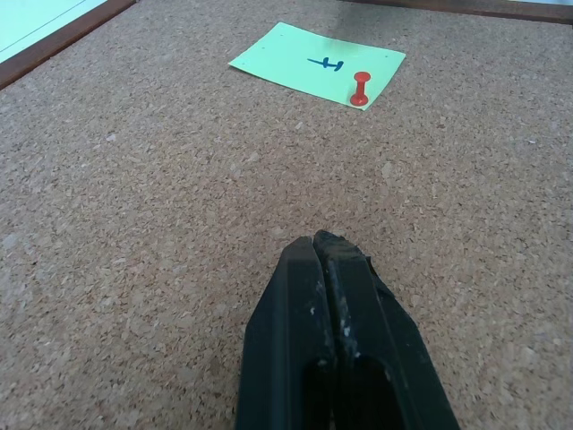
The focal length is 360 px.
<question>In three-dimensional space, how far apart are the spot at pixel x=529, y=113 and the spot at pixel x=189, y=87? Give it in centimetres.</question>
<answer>14.8 cm</answer>
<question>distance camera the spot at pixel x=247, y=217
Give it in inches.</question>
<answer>4.6 in</answer>
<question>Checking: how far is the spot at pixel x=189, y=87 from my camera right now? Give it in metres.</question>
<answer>0.164 m</answer>
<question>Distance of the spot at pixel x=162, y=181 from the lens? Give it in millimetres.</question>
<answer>127 mm</answer>
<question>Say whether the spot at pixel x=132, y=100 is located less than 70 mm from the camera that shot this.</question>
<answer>no</answer>
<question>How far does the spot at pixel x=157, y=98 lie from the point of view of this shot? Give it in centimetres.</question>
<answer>15.9 cm</answer>
